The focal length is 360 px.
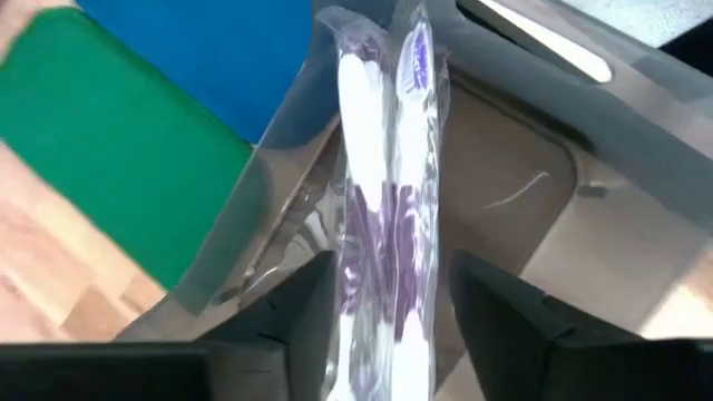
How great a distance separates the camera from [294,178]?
0.199 meters

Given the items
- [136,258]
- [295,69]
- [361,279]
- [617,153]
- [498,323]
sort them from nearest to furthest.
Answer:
[498,323] < [361,279] < [617,153] < [295,69] < [136,258]

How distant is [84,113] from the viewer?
219 mm

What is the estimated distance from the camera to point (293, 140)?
0.645 ft

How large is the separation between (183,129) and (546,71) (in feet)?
0.629

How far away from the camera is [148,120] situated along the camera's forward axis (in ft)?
0.692

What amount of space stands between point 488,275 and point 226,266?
6.48 inches

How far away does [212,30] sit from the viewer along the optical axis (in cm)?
20.1

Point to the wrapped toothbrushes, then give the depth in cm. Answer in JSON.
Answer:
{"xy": [379, 212], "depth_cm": 13.3}

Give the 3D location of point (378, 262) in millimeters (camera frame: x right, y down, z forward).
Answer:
(6, 23, 135)

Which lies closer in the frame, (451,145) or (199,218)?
(451,145)

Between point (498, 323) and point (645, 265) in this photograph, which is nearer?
point (498, 323)

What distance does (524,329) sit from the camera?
0.214 feet

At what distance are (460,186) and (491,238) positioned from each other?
3.1cm

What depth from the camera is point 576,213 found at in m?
0.175

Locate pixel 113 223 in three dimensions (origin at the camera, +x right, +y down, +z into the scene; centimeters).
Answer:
(-15.3, 1.4, 21.8)

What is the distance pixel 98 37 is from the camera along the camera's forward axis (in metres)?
0.215

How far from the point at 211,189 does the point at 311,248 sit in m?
0.068
